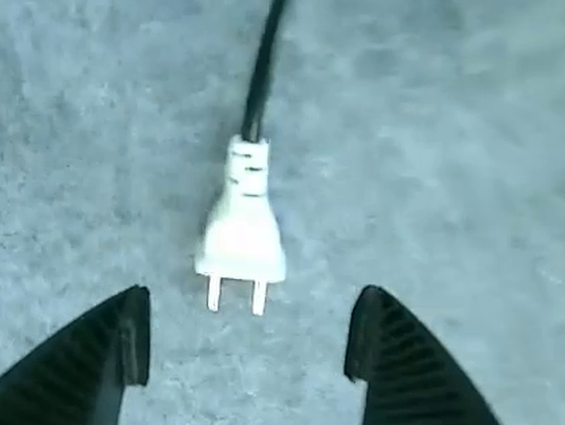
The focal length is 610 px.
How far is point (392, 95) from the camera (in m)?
0.156
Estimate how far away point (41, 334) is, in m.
0.194
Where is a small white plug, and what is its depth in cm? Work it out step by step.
Pixel: (241, 247)
Opposite edges: (237, 279), (265, 141)
Size in the image = √((265 - 237)² + (279 - 141)²) = 141 px
Physical size ≈ 4.1 cm
Depth = focal length × physical size / size in the image = 610 × 4.1 / 141 = 17.7 cm
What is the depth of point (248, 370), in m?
0.196
